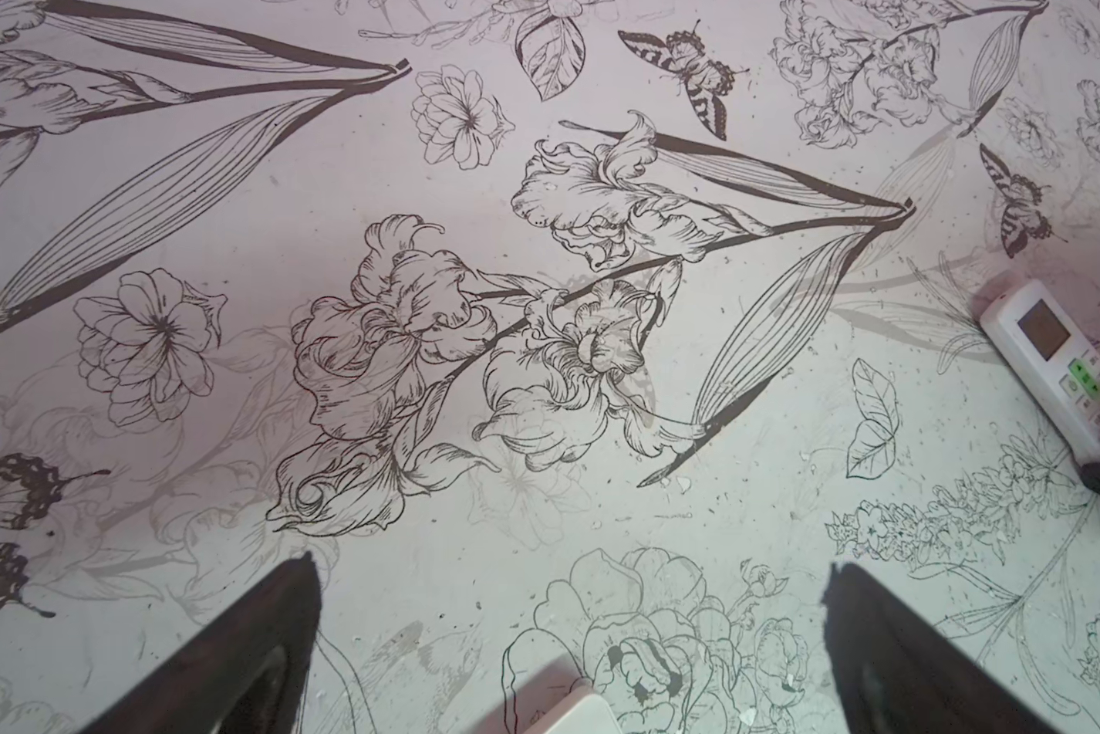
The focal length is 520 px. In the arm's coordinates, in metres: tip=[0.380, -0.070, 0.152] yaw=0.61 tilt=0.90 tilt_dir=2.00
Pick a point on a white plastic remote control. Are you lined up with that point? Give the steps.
White plastic remote control: at (1098, 415)
Going straight down, the gripper lands at: (486, 568)
Offset right in the picture: about 0.361 m
Offset up in the picture: about 0.073 m
Picture right, in the arm's axes = (cos(yaw), sin(yaw)) = (cos(0.61), sin(0.61)) = (0.820, 0.573)
Picture up, in the arm's axes = (-sin(yaw), cos(yaw)) = (-0.573, 0.820)
Move = offset right * picture right + offset up * picture up = 0.361 * (0.820, 0.573) + 0.073 * (-0.573, 0.820) = (0.254, 0.267) m
New position = tip + move = (0.380, -0.070) + (0.254, 0.267) = (0.634, 0.197) m
Length of the move = sqrt(0.254^2 + 0.267^2) = 0.369 m
Lined up (within 0.02 m)? 0.369 >= 0.02, so no
